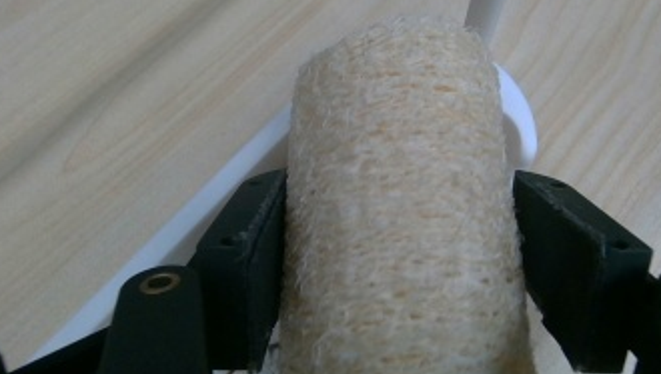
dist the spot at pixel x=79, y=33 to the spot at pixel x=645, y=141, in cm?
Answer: Roughly 19.3 centimetres in a straight line.
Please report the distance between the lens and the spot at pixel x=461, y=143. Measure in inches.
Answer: Roughly 2.8 inches from the viewpoint.
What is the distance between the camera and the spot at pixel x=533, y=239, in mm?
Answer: Depth: 81 millimetres.
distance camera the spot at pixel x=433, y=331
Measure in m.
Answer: I'd estimate 0.060 metres.
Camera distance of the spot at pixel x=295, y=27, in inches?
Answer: Maybe 6.0 inches.
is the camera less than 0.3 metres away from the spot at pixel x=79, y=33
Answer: Yes.
